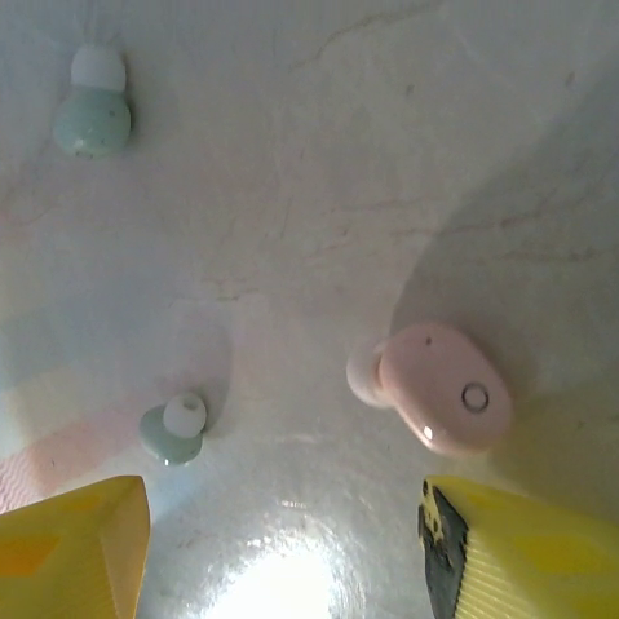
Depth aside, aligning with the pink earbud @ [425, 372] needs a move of two centimetres right and three centimetres up.
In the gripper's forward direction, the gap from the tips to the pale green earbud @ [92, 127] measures five centimetres.
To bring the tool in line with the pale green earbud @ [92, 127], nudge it left.
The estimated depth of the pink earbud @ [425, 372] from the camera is eight centimetres.
